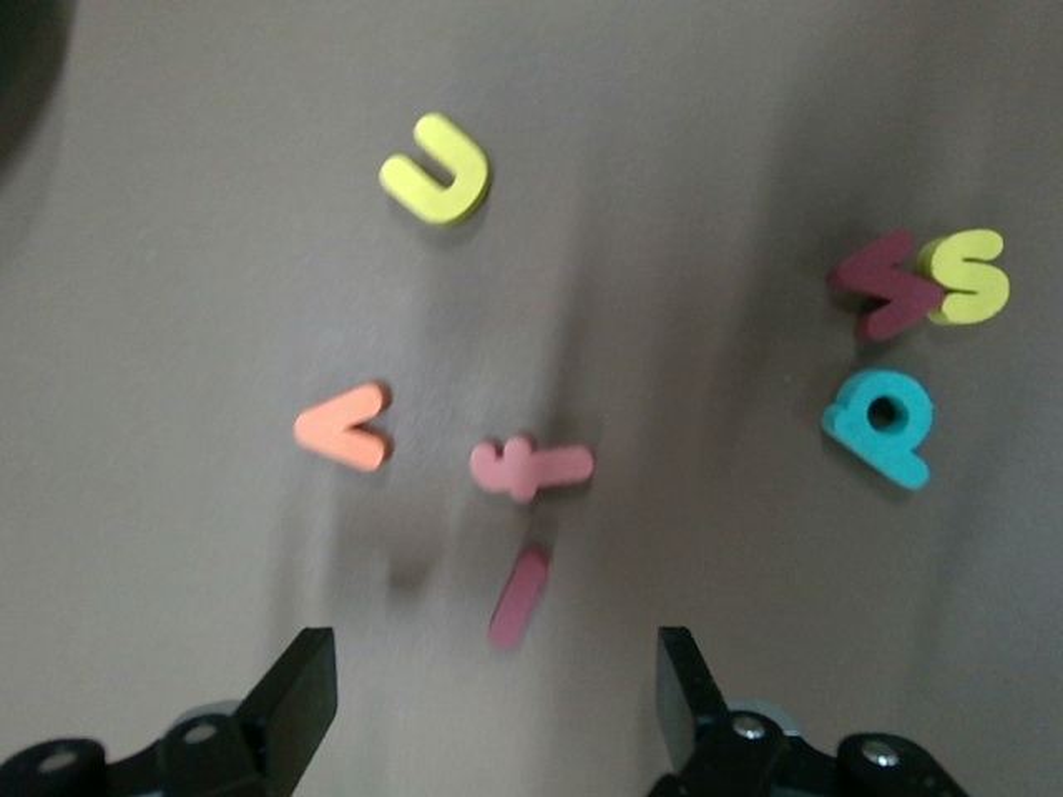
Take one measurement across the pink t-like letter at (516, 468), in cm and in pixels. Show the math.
True size ≈ 3.2 cm
Edge pixels: (471, 461), (587, 480)
Size in the image = √((587 - 471)² + (480 - 461)²) = 118 px
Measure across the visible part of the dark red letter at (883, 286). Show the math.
True size ≈ 2.5 cm
Edge pixels: (860, 249), (909, 326)
Size in the image = √((909 - 860)² + (326 - 249)²) = 91 px
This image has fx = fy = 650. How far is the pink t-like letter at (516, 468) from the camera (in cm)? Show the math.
Depth = focal length · true size / size in the image = 650 · 3.2 / 118 = 17.6 cm
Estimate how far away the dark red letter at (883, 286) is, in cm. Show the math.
Depth = focal length · true size / size in the image = 650 · 2.5 / 91 = 17.9 cm
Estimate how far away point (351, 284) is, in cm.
17.8
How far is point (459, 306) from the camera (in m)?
0.18
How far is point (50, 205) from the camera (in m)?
0.18
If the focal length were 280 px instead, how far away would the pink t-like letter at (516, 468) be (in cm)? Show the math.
Depth = focal length · true size / size in the image = 280 · 3.2 / 118 = 7.6 cm
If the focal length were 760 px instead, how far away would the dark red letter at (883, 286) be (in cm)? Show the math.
Depth = focal length · true size / size in the image = 760 · 2.5 / 91 = 20.9 cm
